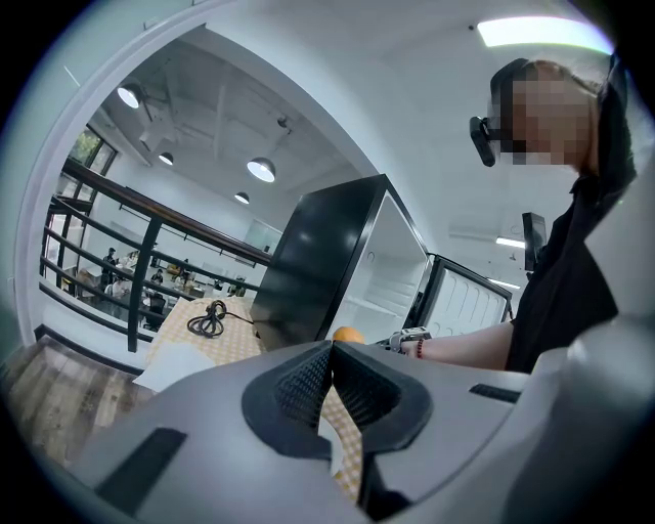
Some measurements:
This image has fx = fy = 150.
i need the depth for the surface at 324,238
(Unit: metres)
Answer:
0.340 m.
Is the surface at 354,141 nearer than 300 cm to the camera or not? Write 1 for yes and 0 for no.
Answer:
1
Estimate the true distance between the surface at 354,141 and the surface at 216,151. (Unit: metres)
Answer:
4.275 m.
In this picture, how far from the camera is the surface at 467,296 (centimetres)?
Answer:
46.5 cm.
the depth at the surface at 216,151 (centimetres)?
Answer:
309.1 cm.
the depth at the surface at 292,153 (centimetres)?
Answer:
301.1 cm.
